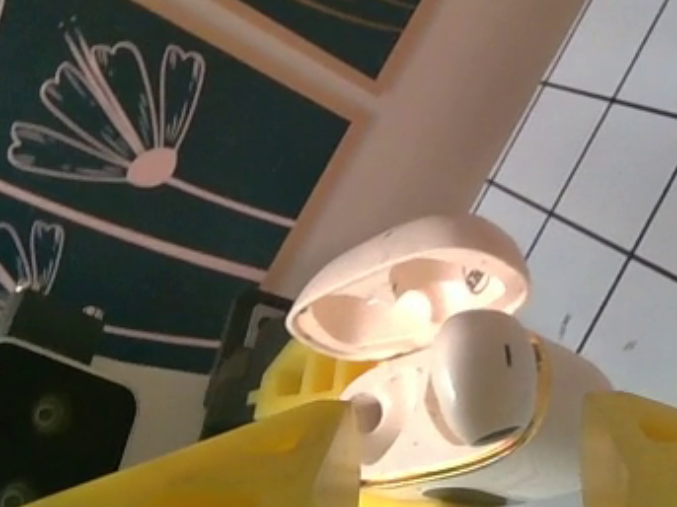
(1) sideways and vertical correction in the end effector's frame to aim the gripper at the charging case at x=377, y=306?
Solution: left by 2 centimeters, down by 2 centimeters
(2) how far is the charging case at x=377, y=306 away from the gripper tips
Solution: approx. 6 centimeters
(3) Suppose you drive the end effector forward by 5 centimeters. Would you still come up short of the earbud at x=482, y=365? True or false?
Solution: false
